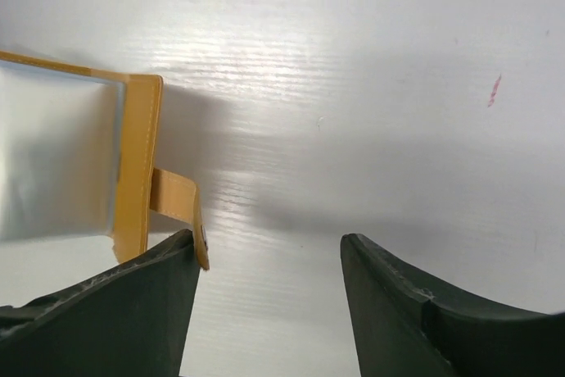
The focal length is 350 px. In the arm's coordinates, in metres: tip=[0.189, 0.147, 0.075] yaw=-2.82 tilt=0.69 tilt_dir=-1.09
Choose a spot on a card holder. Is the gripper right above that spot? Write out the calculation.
Card holder: pixel (70, 182)
Where the gripper would land: (286, 202)
Offset right in the image ≈ -0.120 m
Offset up in the image ≈ 0.015 m
Image right, in the arm's axes = (cos(yaw), sin(yaw)) = (cos(-2.82), sin(-2.82)) = (-0.949, -0.316)
Image up, in the arm's axes = (-sin(yaw), cos(yaw)) = (0.316, -0.949)
Move = offset right * image right + offset up * image up = -0.120 * (-0.949, -0.316) + 0.015 * (0.316, -0.949) = (0.119, 0.024) m
Target = tip + move = (0.189, 0.147) + (0.119, 0.024) = (0.308, 0.171) m
Distance to move = sqrt(0.119^2 + 0.024^2) = 0.121 m
Lined up (within 0.02 m)? 0.121 >= 0.02, so no
